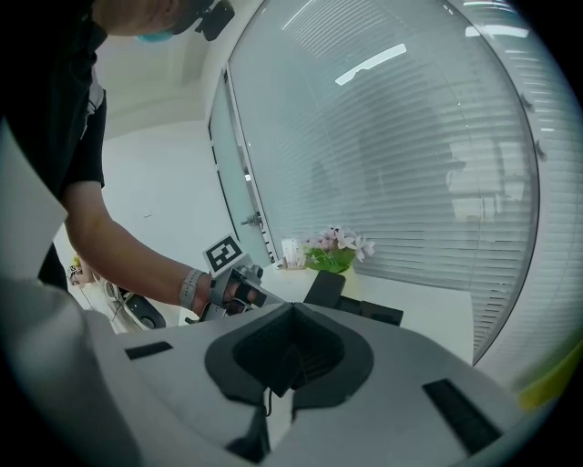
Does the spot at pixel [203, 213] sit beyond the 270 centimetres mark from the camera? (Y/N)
N
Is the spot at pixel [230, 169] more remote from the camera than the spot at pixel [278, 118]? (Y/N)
Y
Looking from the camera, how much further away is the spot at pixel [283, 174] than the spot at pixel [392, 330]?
Estimated 55.0 centimetres.
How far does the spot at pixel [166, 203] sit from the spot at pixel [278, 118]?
152.0 centimetres or so.
